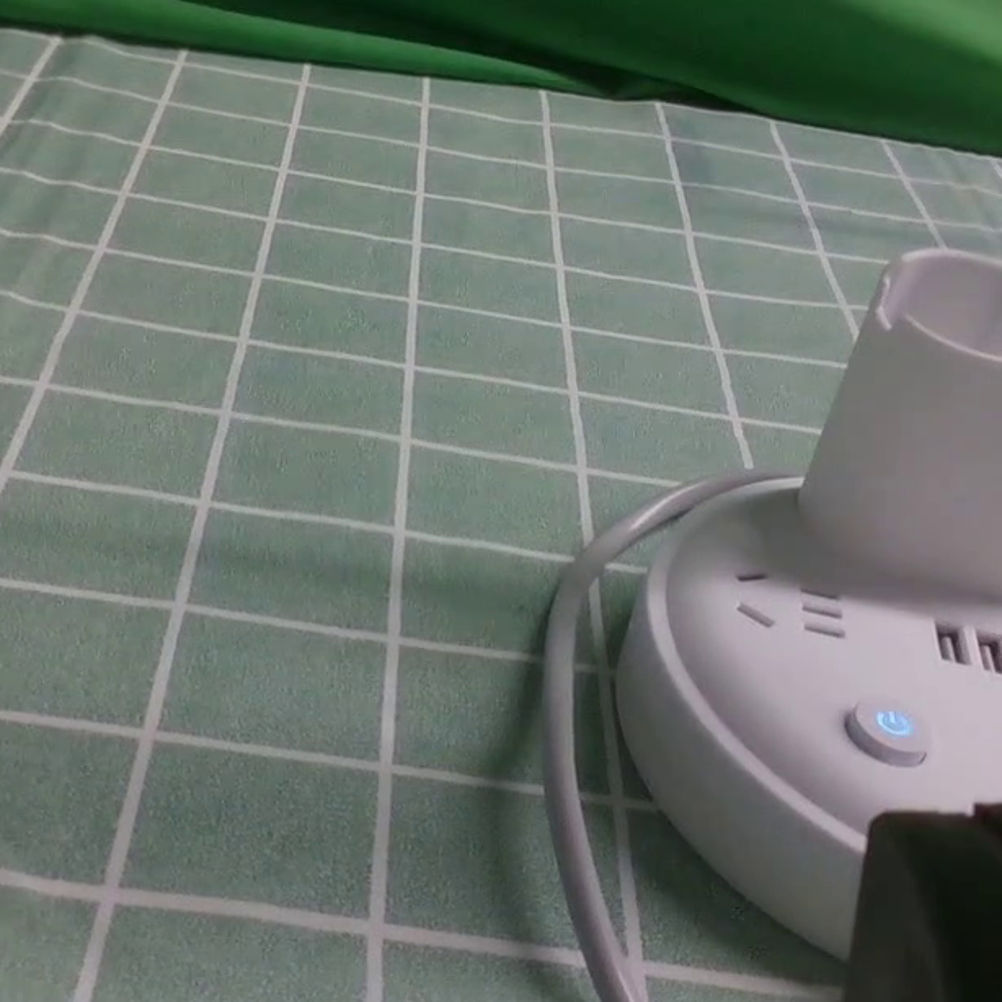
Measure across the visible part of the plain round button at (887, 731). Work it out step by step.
Real size: about 1.5 cm
Edges: (848, 712), (925, 751)
Size in the image = sqrt((925 - 848)^2 + (751 - 712)^2) = 86 px
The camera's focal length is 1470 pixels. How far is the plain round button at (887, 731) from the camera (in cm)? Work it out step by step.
Distance from the camera = focal length * real size / size in the image = 1470 * 1.5 / 86 = 25.6 cm
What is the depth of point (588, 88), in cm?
62.3
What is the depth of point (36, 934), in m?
0.257
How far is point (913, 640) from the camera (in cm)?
30.7
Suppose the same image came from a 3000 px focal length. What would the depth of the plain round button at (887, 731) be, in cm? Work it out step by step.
Distance from the camera = focal length * real size / size in the image = 3000 * 1.5 / 86 = 52.3 cm
